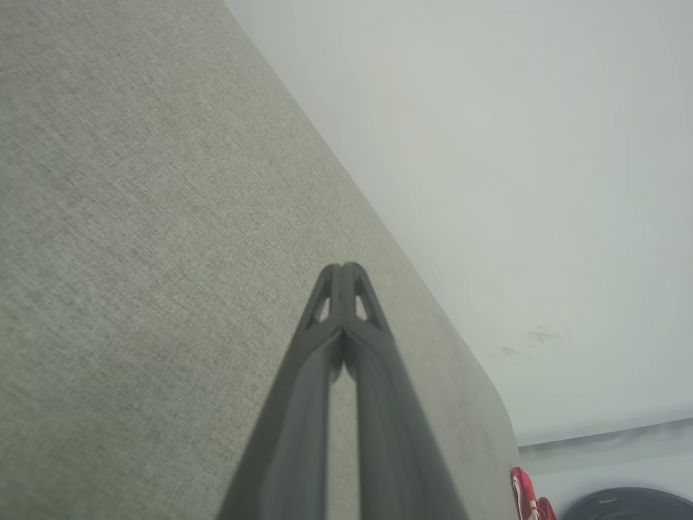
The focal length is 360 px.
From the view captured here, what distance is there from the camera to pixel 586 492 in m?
0.995

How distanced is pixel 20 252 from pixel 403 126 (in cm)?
54.9

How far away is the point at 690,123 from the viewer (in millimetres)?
501

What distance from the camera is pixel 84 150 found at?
164 mm

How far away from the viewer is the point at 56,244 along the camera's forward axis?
144mm

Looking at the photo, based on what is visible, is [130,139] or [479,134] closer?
[130,139]

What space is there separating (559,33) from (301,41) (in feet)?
1.233

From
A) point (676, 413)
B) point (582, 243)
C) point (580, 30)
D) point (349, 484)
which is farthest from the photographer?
point (676, 413)

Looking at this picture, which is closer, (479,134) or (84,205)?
(84,205)

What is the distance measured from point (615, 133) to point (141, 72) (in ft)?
2.136

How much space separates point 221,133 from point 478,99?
448 mm

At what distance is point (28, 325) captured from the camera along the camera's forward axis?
0.428 feet

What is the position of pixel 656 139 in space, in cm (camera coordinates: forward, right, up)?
(52.5, 49.9, 19.5)

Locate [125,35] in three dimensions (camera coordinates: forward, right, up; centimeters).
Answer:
(20.8, -13.4, 13.6)

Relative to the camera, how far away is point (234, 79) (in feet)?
0.944

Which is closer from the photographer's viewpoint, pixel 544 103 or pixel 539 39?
pixel 539 39

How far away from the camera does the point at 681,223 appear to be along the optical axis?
60.7 centimetres

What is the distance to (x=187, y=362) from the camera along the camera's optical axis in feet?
0.569

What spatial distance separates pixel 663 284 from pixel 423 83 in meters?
0.657

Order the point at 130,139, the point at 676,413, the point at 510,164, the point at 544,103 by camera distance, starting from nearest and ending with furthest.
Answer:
1. the point at 130,139
2. the point at 544,103
3. the point at 510,164
4. the point at 676,413

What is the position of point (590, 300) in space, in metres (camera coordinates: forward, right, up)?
(0.754, 0.542, -0.089)

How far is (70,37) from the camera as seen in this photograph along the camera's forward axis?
177mm

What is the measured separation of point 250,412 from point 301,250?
121mm
